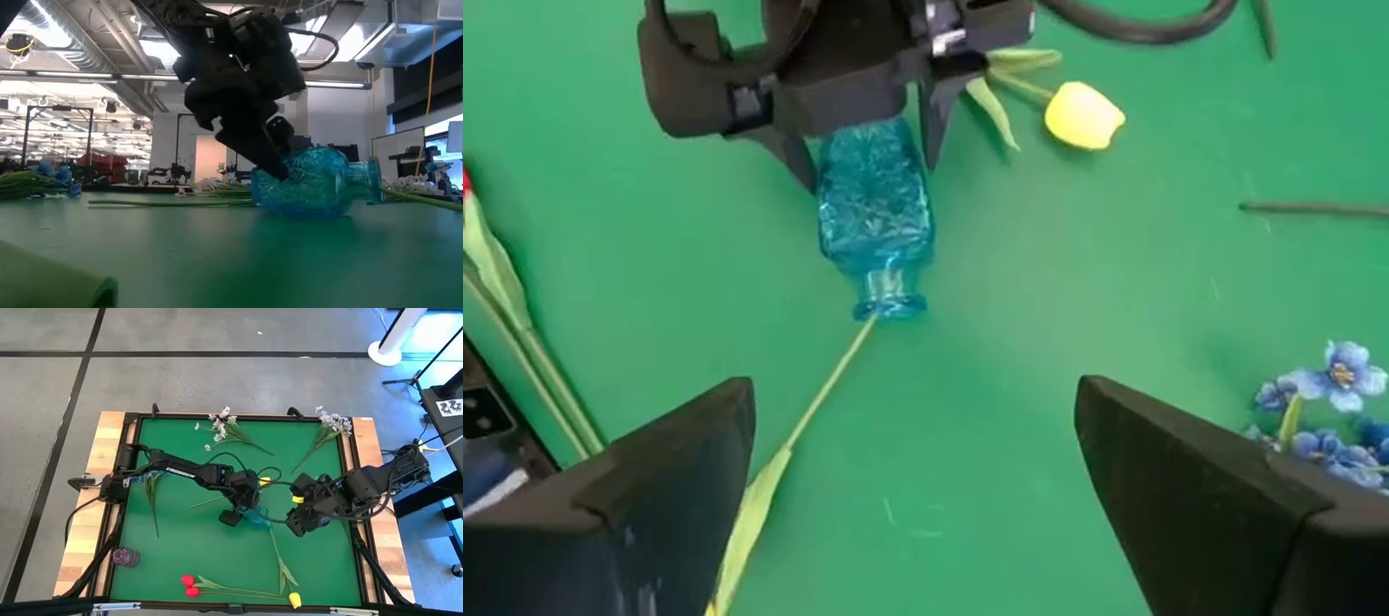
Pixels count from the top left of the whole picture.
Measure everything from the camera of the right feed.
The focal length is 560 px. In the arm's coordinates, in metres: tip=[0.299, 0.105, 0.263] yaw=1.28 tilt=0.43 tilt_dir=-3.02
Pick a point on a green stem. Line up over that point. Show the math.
Green stem: pixel (812, 411)
Spot straight below the gripper: (957, 341)
Gap right in the picture ≈ -0.100 m
Gap up in the picture ≈ -0.050 m
Picture right, in the arm's axes = (cos(yaw), sin(yaw)) = (cos(1.28), sin(1.28)) = (0.287, 0.958)
Picture up, in the arm's axes = (-sin(yaw), cos(yaw)) = (-0.958, 0.287)
Move = gap right × picture right + gap up × picture up = -0.100 × (0.287, 0.958) + (-0.050) × (-0.958, 0.287) = (0.019, -0.110) m
New position = tip + move = (0.299, 0.105) + (0.019, -0.110) = (0.318, -0.005) m
Length of the move = √(0.019² + (-0.110)²) = 0.112 m
Lined up before the move (within 0.02 m)? 0.112 ≥ 0.02, so no
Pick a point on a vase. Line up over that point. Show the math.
Vase: pixel (874, 215)
Spot straight below the gripper: (957, 341)
Gap right in the picture ≈ -0.049 m
Gap up in the picture ≈ 0.079 m
Picture right, in the arm's axes = (cos(yaw), sin(yaw)) = (cos(1.28), sin(1.28)) = (0.287, 0.958)
Picture up, in the arm's axes = (-sin(yaw), cos(yaw)) = (-0.958, 0.287)
Move = gap right × picture right + gap up × picture up = -0.049 × (0.287, 0.958) + 0.079 × (-0.958, 0.287) = (-0.090, -0.024) m
New position = tip + move = (0.299, 0.105) + (-0.090, -0.024) = (0.209, 0.081) m
Length of the move = √((-0.090)² + (-0.024)²) = 0.093 m
Lined up before the move (within 0.02 m)? 0.093 ≥ 0.02, so no
